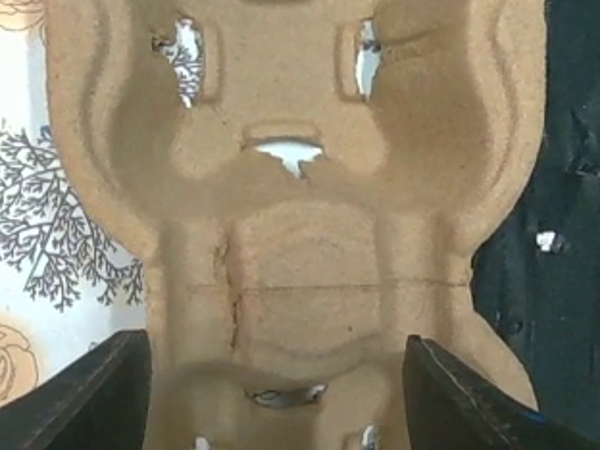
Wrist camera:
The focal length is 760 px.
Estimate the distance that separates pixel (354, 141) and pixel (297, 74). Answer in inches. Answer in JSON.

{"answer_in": 0.9}

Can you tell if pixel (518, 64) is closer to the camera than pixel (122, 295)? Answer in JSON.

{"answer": true}

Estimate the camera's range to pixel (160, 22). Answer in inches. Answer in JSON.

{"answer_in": 7.5}

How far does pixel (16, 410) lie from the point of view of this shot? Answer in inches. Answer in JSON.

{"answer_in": 3.9}

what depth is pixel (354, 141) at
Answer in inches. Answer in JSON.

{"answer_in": 8.0}

